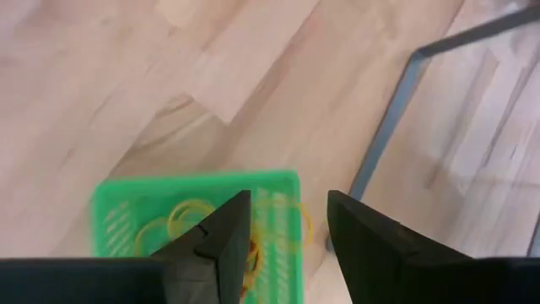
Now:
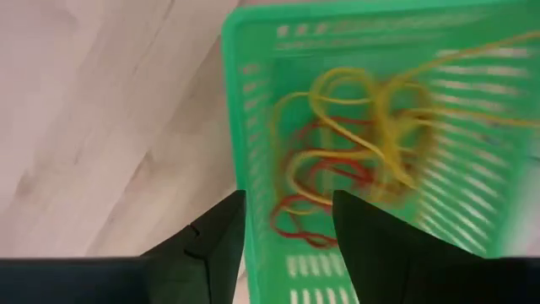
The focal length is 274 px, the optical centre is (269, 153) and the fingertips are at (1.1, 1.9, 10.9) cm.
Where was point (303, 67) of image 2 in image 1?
[162, 201]
